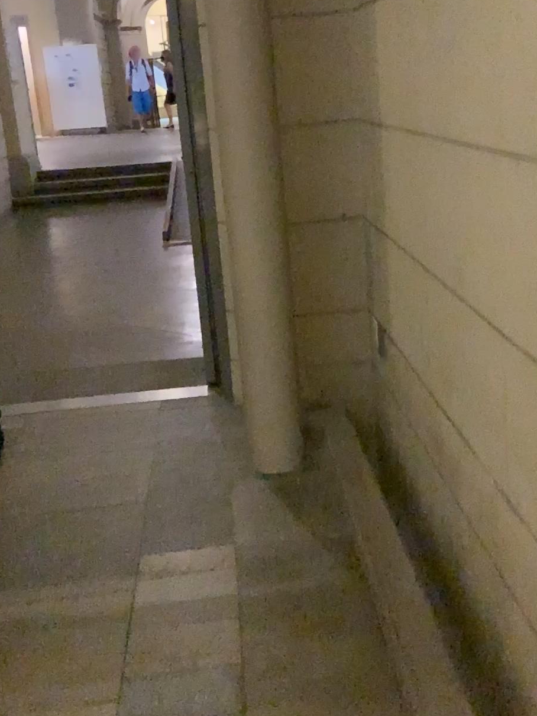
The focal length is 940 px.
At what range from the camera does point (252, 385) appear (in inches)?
133

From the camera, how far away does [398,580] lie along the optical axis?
263 centimetres

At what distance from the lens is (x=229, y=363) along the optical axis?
353cm

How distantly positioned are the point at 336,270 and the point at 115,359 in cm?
151

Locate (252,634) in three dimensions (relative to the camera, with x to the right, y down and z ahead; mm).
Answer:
(-42, 733, 2533)

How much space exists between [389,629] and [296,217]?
1.91 meters

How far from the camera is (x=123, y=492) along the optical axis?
346 centimetres

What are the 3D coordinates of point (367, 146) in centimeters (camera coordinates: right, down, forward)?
(37, -79, 346)

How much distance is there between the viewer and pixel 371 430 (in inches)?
156

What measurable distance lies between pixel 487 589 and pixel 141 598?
98 cm

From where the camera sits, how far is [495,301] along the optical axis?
2.08m

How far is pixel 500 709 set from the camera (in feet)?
7.72

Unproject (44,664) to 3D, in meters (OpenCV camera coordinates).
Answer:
(-0.58, 0.79, 2.48)

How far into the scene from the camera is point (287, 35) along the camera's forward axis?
12.1 ft

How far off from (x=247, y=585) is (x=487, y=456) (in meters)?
0.87

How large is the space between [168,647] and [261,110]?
172cm

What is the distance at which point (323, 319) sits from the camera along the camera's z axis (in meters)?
3.97
